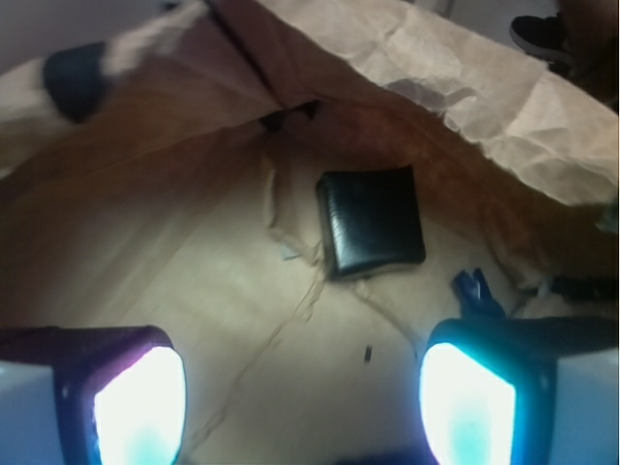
Q1. If you stretched a string from pixel 124,280 straight to pixel 60,305, how long would it be? Roughly is fine.
A1. 0.03 meters

Q2. I'd like the distance from the camera to the black box. Roughly is fine.
A2. 0.14 meters

Q3. How far off is pixel 361,263 from whoever took this picture? Roughly is fine.
A3. 0.13 meters

